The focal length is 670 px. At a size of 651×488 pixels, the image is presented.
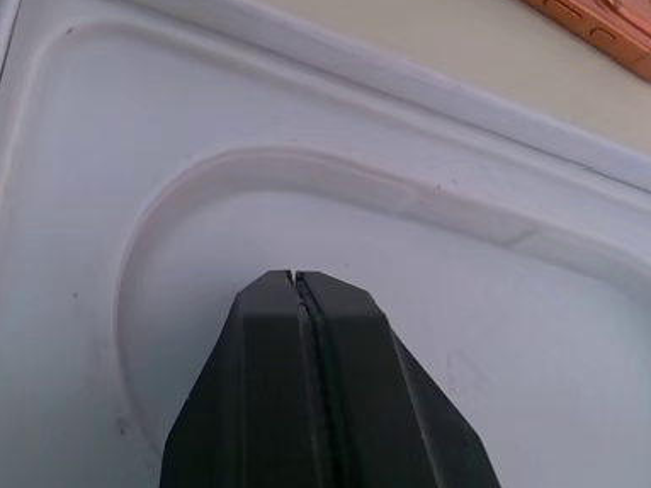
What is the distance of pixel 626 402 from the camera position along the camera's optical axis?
139mm

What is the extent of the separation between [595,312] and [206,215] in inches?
3.29

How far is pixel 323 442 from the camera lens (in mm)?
63

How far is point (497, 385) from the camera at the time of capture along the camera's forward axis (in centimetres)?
12.4

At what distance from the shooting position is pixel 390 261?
120 millimetres

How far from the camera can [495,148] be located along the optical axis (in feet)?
0.46

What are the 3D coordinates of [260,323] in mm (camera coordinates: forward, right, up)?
(77, -7, -9)

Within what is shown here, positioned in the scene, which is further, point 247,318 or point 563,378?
point 563,378

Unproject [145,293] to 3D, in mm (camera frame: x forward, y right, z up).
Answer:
(97, -27, -7)

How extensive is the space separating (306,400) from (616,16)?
0.18 m

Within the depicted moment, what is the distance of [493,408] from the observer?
121 mm

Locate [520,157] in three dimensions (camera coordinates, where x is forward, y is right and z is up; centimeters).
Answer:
(14.4, 4.0, 1.8)

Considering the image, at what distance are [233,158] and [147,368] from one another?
1.48 inches

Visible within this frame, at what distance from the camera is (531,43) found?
197 millimetres

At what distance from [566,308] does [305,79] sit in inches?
2.69

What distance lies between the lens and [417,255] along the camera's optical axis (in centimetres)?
12.4

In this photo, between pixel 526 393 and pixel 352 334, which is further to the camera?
pixel 526 393

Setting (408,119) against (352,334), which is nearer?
(352,334)

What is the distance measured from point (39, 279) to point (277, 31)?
61 millimetres

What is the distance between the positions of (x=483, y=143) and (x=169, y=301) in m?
0.07

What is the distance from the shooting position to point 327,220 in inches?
4.62
